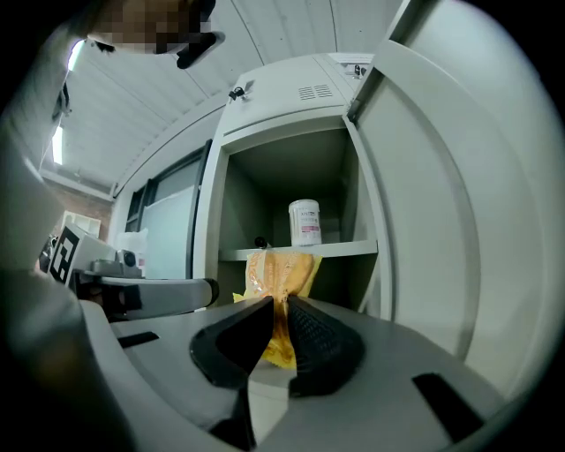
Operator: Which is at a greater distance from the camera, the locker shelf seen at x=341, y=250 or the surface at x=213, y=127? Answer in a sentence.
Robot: Of the locker shelf seen at x=341, y=250 and the surface at x=213, y=127, the one with the larger depth is the surface at x=213, y=127.
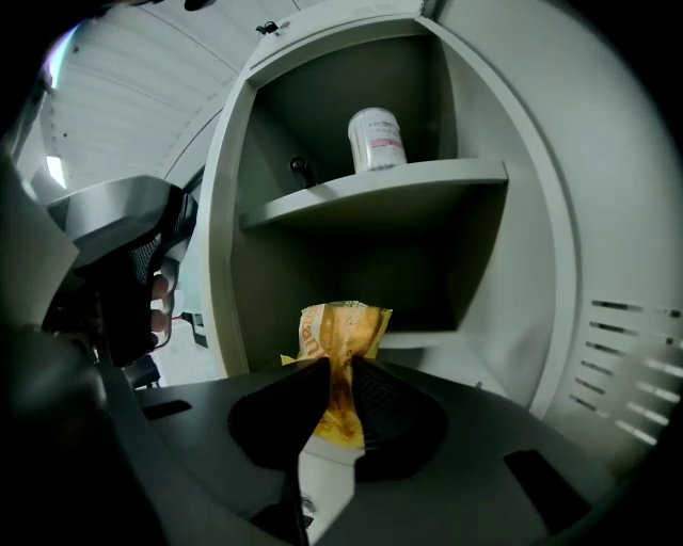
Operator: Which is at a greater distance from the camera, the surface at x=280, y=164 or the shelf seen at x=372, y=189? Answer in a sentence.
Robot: Of the surface at x=280, y=164 and the shelf seen at x=372, y=189, the one with the larger depth is the surface at x=280, y=164.
